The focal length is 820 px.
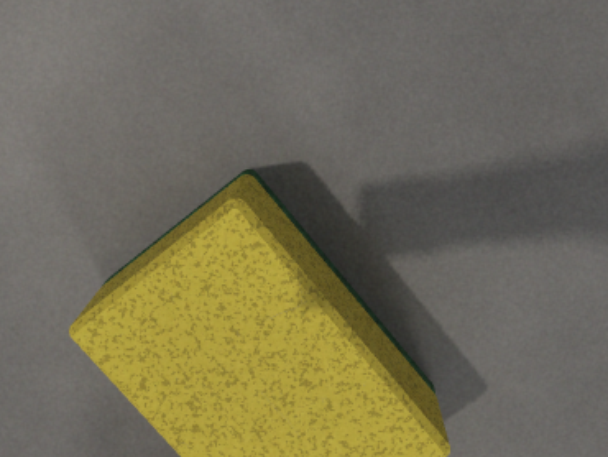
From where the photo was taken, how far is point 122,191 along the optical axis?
230mm

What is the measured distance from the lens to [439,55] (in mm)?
217

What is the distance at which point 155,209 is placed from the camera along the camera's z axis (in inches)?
9.09

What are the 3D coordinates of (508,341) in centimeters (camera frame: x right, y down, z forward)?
(5.9, 3.3, 23.9)

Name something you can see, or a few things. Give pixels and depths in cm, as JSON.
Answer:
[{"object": "sponge", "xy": [265, 370], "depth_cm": 20.4}]

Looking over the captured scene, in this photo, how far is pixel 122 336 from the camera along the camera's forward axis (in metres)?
0.202

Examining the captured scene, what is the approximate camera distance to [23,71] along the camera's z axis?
0.726ft

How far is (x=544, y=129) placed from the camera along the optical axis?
22.1cm

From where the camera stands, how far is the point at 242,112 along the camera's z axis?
0.730ft

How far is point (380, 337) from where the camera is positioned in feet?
0.731
